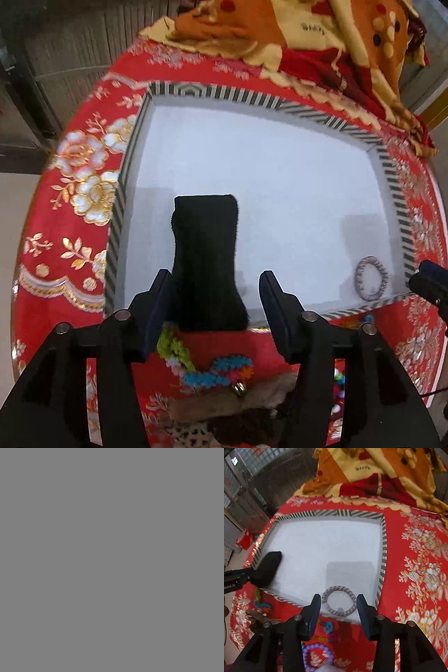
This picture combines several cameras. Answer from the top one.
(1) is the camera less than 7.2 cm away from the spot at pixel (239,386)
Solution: no
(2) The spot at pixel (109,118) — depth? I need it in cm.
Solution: 19.4 cm
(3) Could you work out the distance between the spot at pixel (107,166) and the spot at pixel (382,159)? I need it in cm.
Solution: 35.9 cm
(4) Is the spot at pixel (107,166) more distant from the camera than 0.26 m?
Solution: no
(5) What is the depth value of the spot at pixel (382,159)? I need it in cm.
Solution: 24.1 cm
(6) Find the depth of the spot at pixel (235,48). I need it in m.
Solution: 0.269 m
